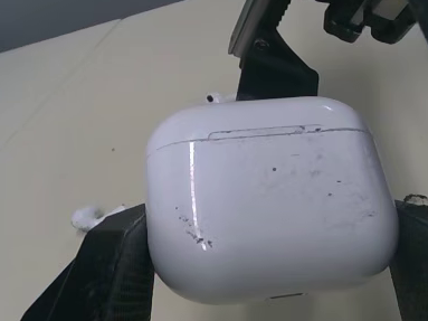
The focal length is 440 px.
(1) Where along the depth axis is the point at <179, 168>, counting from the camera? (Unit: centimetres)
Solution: 8.7 centimeters
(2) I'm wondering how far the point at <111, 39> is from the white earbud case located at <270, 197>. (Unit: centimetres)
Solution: 50.6 centimeters
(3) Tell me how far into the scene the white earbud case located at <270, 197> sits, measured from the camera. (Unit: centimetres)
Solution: 8.0 centimeters
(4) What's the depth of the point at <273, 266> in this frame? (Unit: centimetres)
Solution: 7.7 centimeters
